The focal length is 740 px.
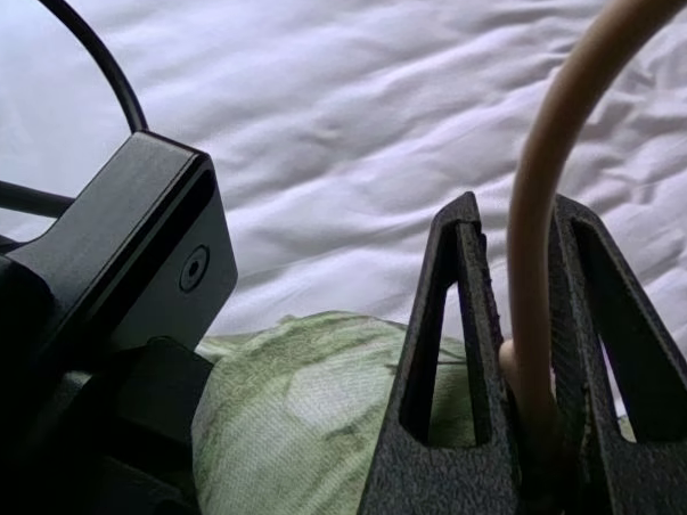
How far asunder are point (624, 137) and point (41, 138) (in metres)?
0.459

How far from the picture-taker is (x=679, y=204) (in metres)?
0.531

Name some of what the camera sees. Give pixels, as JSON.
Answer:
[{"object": "hanger", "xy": [594, 39]}]

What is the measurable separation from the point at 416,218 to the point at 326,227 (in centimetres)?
6.7

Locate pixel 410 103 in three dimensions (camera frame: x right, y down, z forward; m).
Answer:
(0.055, -0.124, 0.587)

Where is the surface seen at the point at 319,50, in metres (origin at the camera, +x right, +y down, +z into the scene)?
(-0.018, -0.171, 0.612)

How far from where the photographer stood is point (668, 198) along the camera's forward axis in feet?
1.754

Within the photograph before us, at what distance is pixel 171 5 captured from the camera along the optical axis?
64.3cm

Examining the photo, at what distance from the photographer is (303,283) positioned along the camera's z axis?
541 mm

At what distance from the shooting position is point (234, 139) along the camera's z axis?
0.591m

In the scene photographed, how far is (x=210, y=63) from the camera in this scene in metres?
0.618

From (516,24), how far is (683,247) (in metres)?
0.235

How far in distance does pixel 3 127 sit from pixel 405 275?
13.38 inches

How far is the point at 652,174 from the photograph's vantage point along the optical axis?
21.40 inches

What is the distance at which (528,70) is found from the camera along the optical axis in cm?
58.8
